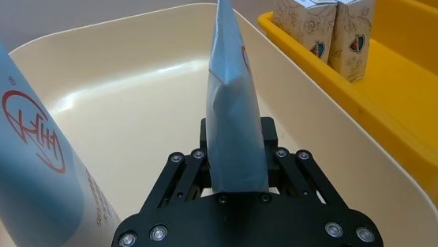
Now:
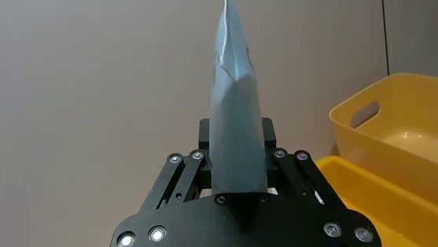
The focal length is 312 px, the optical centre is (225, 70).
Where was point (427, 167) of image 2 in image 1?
out of view
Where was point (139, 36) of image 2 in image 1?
out of view
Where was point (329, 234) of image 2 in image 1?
on the gripper
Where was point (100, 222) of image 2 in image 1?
out of view
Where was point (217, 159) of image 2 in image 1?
moved
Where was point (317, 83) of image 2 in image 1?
out of view
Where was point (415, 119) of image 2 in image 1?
out of view
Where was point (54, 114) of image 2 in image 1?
out of view
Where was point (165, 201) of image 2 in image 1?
on the gripper
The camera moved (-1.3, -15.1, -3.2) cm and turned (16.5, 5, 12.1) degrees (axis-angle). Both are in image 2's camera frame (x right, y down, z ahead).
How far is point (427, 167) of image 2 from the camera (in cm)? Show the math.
Match in image 1: out of view, so can't triangulate
Depth ≈ 35.2 cm
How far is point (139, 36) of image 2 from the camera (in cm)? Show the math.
Match in image 1: out of view, so can't triangulate
Depth ≈ 35.1 cm
